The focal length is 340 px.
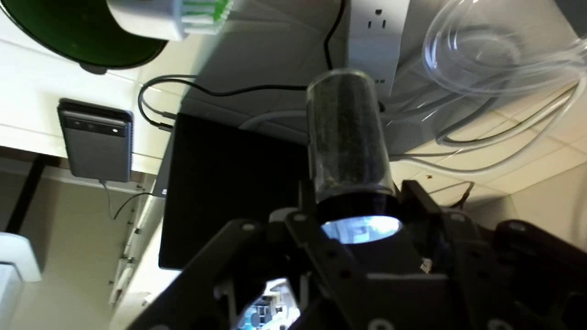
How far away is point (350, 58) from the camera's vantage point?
32.3 centimetres

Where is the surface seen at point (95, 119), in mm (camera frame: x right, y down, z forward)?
(-247, -58, 415)

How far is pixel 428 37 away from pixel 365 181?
22.8 centimetres

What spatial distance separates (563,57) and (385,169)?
32.5 centimetres

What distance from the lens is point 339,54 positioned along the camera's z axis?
1.155ft

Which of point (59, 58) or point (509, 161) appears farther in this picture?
point (509, 161)

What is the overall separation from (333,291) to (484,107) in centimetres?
42.6

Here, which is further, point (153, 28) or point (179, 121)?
point (179, 121)

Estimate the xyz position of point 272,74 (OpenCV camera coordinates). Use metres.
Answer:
(-0.027, -0.104, 0.378)

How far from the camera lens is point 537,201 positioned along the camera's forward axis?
64.8cm

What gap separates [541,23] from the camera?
1.046ft

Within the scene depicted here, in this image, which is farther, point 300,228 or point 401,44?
point 401,44

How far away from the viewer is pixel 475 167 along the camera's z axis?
1.908 ft

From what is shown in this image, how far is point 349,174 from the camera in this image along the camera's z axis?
165mm

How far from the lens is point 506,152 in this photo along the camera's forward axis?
541 millimetres

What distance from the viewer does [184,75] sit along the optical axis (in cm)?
37.3

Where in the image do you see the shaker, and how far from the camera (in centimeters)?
(349, 137), 17.5 centimeters

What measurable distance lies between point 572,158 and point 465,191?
17.6cm
